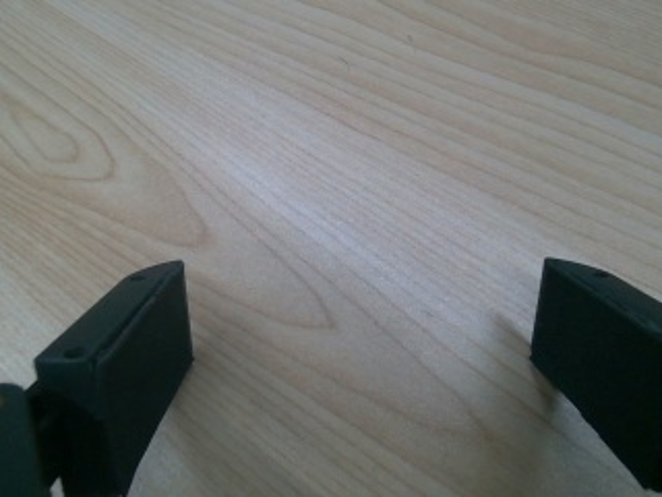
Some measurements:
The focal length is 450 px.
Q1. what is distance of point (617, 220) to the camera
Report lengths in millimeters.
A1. 123

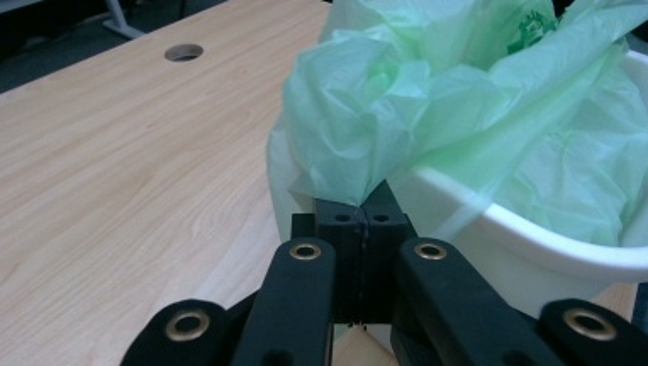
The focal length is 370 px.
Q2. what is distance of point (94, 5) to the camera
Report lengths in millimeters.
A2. 2025

